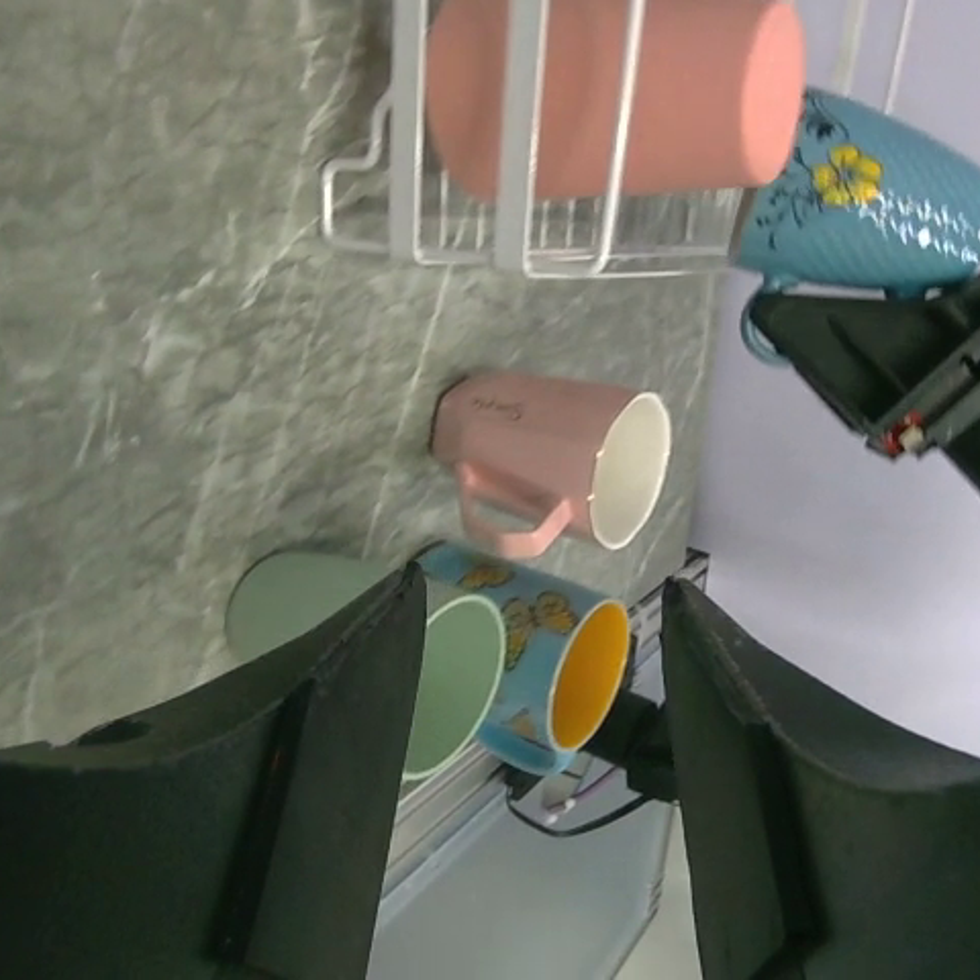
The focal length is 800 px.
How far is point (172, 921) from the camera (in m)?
0.063
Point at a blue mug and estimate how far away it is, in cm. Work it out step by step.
Position in the image: (874, 205)
Edge pixels: (834, 284), (912, 129)
Apparent size = √((912 - 834)² + (284 - 129)²) = 174 px
Real size ≈ 7.0 cm
Depth = focal length × real size / apparent size = 800 × 7.0 / 174 = 32.2 cm
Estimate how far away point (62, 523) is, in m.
0.278
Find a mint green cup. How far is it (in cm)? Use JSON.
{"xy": [288, 591], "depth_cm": 33.6}
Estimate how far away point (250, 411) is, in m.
0.334
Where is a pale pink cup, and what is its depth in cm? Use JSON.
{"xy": [562, 454], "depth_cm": 38.2}
